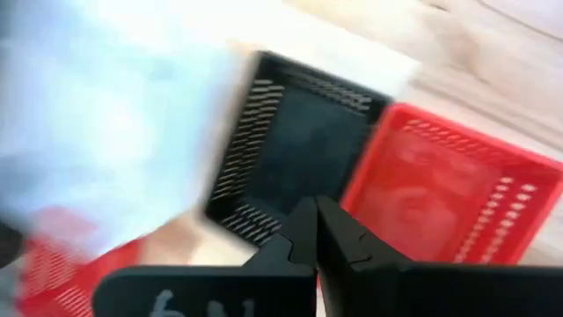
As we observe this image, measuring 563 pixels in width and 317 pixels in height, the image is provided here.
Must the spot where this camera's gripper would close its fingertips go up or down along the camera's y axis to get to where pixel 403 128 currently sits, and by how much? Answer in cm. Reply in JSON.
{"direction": "up", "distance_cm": 4.6}

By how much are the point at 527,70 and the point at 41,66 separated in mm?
547

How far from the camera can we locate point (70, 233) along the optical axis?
0.392m

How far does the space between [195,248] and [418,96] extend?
0.281 meters

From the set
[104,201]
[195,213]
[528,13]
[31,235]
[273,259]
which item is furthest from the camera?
[31,235]

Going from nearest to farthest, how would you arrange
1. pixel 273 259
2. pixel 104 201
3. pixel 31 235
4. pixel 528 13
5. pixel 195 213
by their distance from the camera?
1. pixel 273 259
2. pixel 528 13
3. pixel 195 213
4. pixel 104 201
5. pixel 31 235

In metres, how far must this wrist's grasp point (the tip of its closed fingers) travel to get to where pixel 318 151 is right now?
0.164

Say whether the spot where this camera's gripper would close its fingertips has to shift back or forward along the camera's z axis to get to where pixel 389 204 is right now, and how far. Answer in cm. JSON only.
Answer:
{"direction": "forward", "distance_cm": 14.2}

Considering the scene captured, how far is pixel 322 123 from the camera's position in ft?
0.874

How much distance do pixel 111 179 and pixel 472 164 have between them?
396 millimetres

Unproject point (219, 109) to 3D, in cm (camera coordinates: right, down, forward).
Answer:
(-6.7, -5.4, 30.3)

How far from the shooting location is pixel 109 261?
373mm

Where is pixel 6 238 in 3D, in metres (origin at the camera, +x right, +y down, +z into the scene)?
(-0.392, 0.111, 0.400)

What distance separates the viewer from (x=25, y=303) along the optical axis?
0.375 meters

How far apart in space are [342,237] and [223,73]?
0.264 m

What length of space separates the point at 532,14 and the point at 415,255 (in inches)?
8.27

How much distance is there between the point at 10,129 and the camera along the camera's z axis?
0.413 meters

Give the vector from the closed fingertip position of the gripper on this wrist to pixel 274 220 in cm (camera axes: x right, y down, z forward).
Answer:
(-1.9, 4.2, 17.9)

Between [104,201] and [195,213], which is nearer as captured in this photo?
[195,213]

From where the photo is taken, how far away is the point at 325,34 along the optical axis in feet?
0.862

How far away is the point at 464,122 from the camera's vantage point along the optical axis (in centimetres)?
23.4

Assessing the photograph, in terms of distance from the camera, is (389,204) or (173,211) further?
(173,211)

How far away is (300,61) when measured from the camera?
0.272 meters

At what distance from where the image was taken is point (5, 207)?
43.3 cm

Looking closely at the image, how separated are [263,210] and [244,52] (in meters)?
0.162

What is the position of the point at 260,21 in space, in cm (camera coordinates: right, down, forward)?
(-2.2, -13.7, 28.1)

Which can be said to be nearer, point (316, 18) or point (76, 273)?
point (316, 18)
